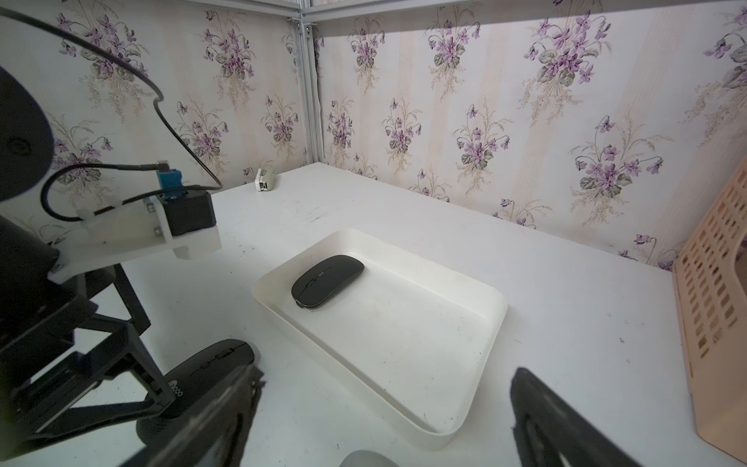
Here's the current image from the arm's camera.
Need depth of the slim black mouse from the camera. Give it in millimeters.
385mm.
What's the real length of the slim black mouse, longest dimension? Give it in millimeters.
104mm.
